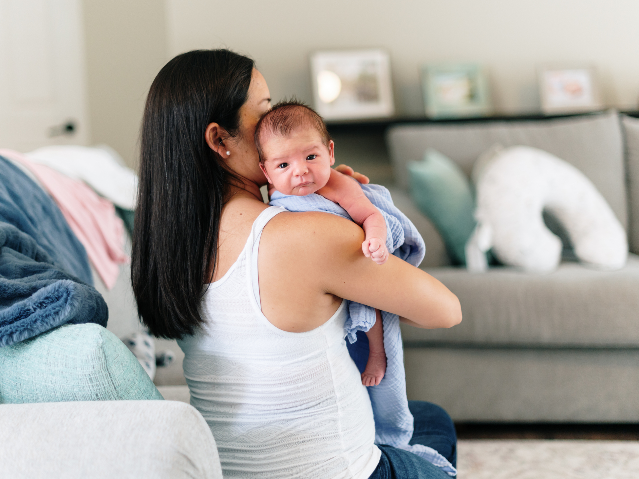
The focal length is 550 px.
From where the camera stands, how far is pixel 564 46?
116 inches

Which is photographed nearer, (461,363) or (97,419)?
(97,419)

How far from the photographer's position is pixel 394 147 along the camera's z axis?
8.05 feet

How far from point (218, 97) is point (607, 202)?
6.61 feet

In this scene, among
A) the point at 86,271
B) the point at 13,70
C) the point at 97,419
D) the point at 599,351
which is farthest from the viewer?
the point at 13,70

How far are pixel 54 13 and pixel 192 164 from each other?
290cm

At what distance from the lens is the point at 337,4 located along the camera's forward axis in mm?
3037

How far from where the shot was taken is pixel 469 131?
2404 millimetres

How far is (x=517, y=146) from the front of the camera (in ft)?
7.44

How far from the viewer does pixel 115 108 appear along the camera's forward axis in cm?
337

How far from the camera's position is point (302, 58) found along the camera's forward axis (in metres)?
3.09

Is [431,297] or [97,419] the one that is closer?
[97,419]

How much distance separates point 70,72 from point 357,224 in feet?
9.82

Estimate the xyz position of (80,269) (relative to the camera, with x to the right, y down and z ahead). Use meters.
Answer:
(-0.61, 0.08, 1.40)

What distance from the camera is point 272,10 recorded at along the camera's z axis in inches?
121

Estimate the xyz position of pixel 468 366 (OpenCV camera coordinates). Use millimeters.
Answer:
(488, 417, 1796)

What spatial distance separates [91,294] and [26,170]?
0.83 m

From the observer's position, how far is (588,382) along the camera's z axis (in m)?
1.76

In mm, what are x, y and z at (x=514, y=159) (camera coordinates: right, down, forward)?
(704, -289, 1975)

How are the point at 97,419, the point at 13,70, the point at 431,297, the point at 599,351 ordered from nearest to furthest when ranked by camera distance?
the point at 97,419, the point at 431,297, the point at 599,351, the point at 13,70

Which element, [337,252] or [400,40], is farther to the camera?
[400,40]

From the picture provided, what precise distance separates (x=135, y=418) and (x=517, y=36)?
9.77ft

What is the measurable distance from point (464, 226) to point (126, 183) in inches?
49.0
